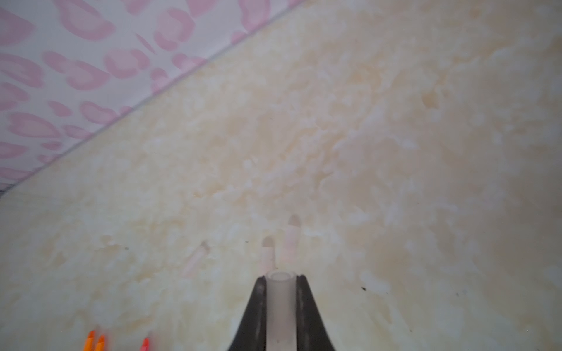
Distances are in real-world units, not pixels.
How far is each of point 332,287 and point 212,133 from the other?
254 millimetres

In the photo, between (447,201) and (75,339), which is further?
(75,339)

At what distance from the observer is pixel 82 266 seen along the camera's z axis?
318 mm

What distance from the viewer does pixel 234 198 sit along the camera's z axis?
0.853ft

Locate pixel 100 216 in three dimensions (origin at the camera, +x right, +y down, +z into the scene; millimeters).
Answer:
(-308, 65, 338)

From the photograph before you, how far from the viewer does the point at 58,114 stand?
395 mm

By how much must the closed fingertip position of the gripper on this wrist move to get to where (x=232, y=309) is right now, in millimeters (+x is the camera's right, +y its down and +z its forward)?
(-51, 89, 125)

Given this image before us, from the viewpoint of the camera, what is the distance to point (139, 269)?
0.28 meters

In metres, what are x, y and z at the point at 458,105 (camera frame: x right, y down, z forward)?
(0.185, -0.068, 0.203)

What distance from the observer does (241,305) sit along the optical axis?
0.22m

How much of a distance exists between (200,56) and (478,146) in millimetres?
435

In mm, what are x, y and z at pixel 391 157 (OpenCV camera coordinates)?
(120, -19, 210)

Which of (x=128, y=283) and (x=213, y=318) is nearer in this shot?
(x=213, y=318)

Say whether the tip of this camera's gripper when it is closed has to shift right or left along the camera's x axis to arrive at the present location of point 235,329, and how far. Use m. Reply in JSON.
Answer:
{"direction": "left", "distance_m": 0.046}

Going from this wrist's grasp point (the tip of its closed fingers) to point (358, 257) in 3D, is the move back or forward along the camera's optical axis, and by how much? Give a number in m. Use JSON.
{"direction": "forward", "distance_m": 0.099}

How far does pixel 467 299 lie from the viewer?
160 millimetres

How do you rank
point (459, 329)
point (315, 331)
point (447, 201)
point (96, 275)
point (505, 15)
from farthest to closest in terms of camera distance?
1. point (96, 275)
2. point (505, 15)
3. point (447, 201)
4. point (459, 329)
5. point (315, 331)

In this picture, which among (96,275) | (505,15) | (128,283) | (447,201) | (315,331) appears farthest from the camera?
(96,275)

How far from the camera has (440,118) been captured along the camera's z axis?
205mm

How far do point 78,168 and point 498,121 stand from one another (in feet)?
2.17

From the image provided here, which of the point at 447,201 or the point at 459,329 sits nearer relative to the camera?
the point at 459,329

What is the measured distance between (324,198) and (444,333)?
141 millimetres

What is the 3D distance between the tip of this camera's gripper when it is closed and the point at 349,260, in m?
0.13

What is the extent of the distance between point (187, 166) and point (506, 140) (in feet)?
1.23

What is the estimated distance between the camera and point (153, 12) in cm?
30.9

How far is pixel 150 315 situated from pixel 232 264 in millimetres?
131

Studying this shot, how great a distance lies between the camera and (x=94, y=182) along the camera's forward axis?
37.2 centimetres
